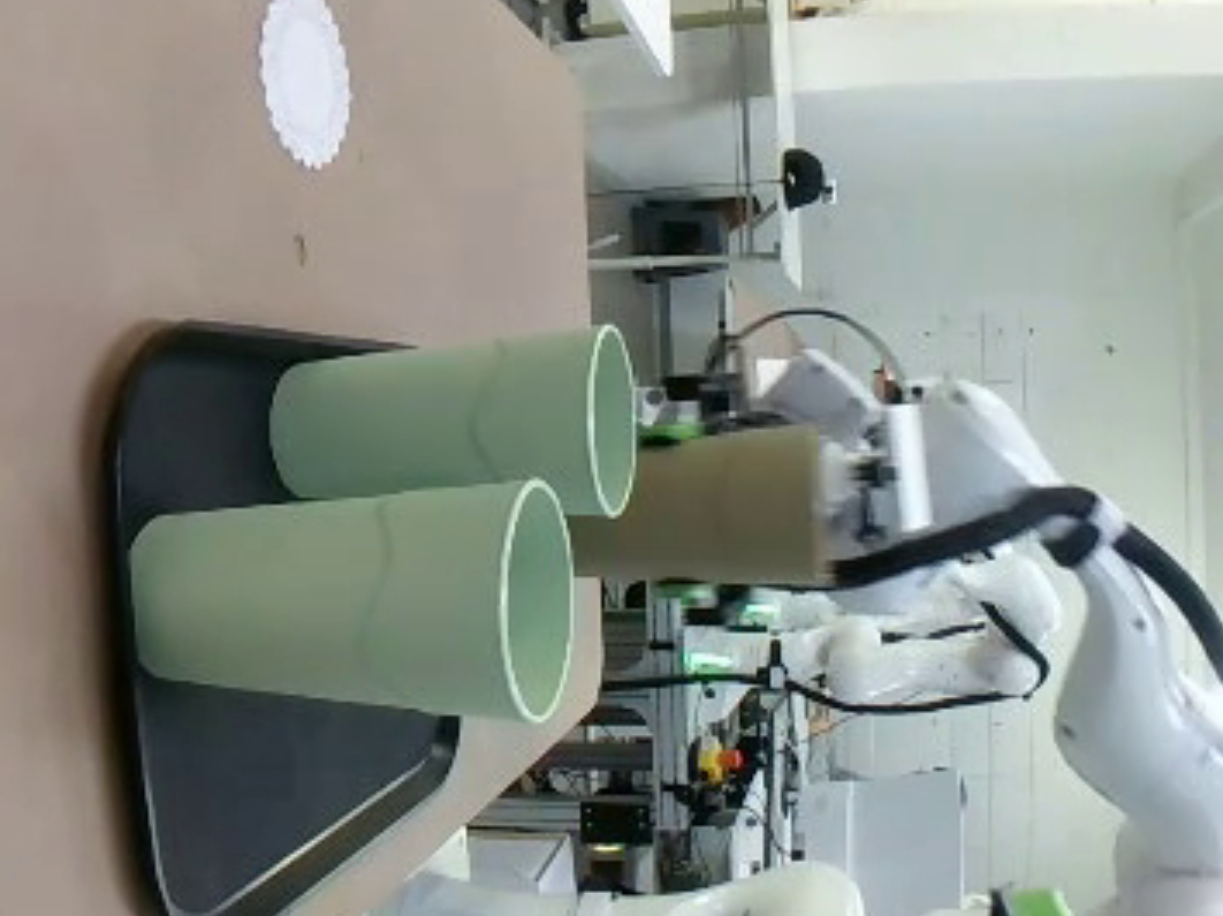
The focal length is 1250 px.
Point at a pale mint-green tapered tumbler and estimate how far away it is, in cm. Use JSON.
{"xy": [423, 603], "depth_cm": 40.7}
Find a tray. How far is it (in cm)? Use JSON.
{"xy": [253, 786], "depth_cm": 53.3}
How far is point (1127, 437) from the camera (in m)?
5.05
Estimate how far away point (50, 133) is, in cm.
40.1
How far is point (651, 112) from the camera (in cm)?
404.5
